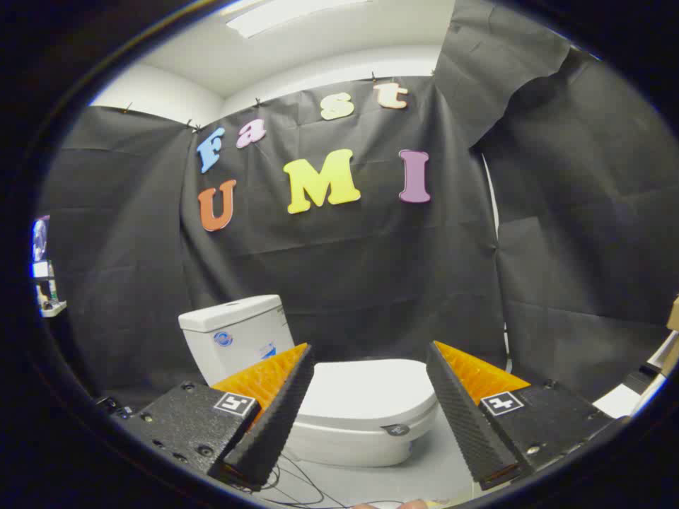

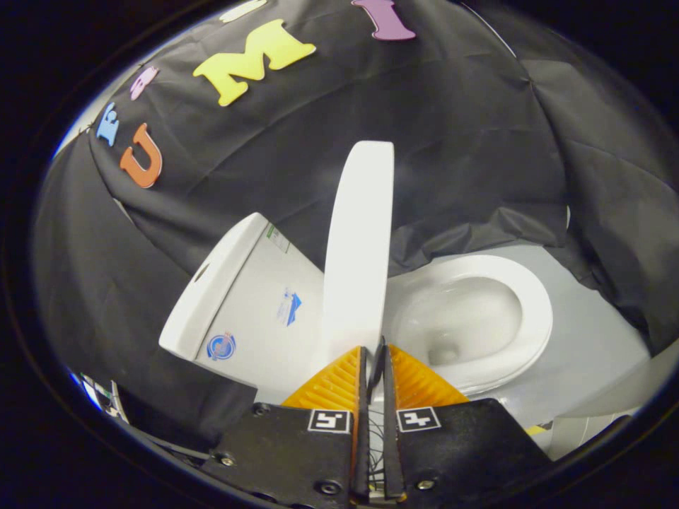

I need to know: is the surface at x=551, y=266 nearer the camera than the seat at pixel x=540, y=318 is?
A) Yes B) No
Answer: B) No
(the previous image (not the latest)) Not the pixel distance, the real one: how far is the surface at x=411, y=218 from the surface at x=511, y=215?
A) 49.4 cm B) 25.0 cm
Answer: A) 49.4 cm
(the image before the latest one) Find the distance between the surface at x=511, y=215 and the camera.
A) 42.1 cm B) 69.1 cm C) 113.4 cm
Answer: B) 69.1 cm
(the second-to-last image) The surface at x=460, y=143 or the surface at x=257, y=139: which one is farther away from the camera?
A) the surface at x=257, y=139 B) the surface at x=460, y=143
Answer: A) the surface at x=257, y=139
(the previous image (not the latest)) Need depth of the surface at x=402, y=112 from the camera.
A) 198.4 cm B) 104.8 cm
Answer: B) 104.8 cm
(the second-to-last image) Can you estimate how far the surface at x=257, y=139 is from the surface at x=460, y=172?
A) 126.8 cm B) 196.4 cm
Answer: A) 126.8 cm
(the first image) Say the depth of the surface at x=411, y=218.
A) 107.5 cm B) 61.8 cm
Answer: A) 107.5 cm
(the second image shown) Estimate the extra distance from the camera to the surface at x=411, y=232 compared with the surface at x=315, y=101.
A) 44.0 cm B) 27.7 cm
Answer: A) 44.0 cm
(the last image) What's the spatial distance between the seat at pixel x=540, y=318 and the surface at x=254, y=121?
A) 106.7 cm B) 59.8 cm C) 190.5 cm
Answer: A) 106.7 cm
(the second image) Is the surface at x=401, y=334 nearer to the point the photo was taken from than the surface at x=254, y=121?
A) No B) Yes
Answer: B) Yes
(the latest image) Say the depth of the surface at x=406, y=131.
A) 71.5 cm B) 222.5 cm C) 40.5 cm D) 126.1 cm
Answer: A) 71.5 cm
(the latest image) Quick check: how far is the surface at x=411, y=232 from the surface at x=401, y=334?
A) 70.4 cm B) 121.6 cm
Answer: A) 70.4 cm
